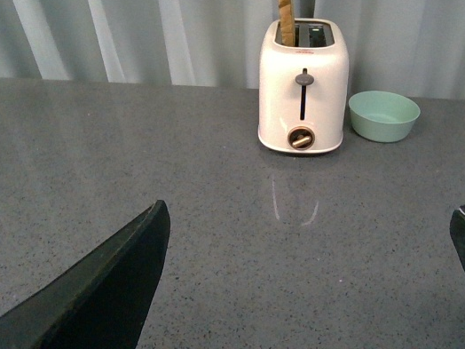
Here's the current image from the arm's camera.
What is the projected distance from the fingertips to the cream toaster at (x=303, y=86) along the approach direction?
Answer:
14.6 inches
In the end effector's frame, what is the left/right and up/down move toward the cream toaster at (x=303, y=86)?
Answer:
right: 1.1 inches, then down: 4.1 inches
